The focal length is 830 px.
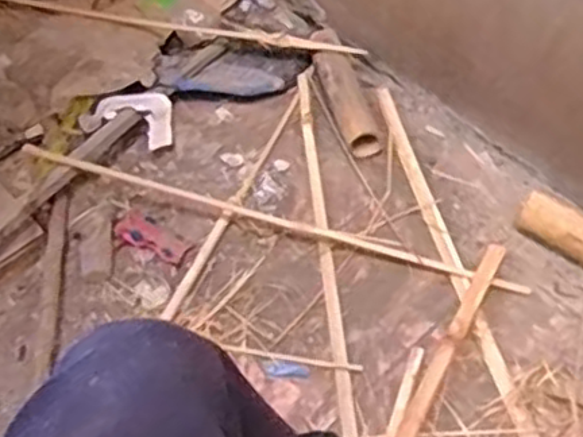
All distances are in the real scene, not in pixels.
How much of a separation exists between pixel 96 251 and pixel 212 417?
732mm

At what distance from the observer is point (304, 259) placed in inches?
46.42

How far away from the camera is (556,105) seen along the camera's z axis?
1.092m

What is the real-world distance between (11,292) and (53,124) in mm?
286

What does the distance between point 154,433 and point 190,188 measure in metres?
0.812

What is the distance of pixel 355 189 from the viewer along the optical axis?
124.9 centimetres

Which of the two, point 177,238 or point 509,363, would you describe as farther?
point 177,238

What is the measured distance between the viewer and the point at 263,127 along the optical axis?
132.7 centimetres

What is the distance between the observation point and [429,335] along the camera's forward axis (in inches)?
43.71

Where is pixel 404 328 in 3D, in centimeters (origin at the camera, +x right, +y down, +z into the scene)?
(14.9, 14.3, 112.1)

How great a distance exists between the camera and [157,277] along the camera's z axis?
1.178 m

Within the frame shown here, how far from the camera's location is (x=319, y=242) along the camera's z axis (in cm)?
119.2

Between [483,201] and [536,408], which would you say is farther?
[483,201]

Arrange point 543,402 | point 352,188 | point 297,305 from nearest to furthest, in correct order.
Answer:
point 543,402, point 297,305, point 352,188

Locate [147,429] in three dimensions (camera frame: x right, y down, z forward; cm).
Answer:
(-8.4, 12.1, 50.1)

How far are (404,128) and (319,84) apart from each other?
167mm

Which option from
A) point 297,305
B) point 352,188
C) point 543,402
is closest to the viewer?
point 543,402

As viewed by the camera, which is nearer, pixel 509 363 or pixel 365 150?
pixel 509 363

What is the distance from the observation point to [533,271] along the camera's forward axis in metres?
1.143

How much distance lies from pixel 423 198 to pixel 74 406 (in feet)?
2.579

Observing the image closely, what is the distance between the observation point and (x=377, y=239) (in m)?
1.201

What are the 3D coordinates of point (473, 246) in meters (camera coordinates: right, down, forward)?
(0.258, 0.037, 1.188)

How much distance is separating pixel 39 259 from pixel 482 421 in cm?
63.6
